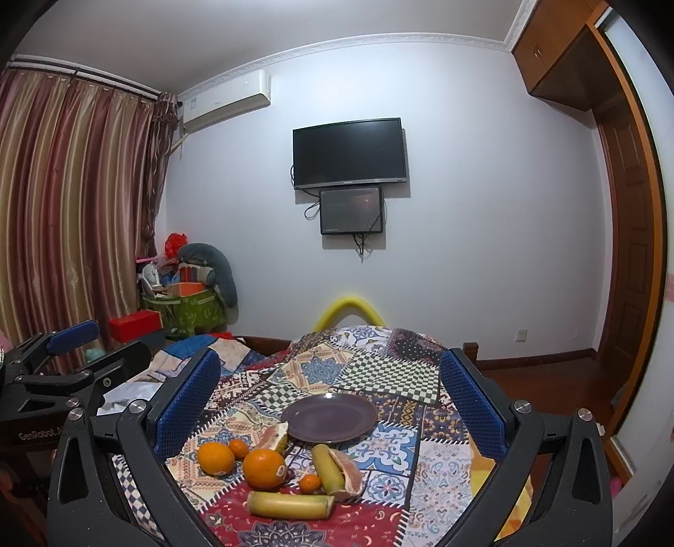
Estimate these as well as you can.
What's the depth to the point at <150, 313> (m)? Digits only. -> 1.13
Between the point at <549, 264> and the point at <371, 376>, which is further from where the shot was taken? -> point at <549, 264>
Report the depth value at the point at <137, 169>. Answer in m. Digits only. -> 1.61
How far does the point at <241, 222> lie from the point of view of this shot (m)? Digits only. -> 1.84
Tell me the distance between the point at <150, 313> and the point at <339, 299>. Answer in m. Digits only. -> 1.18
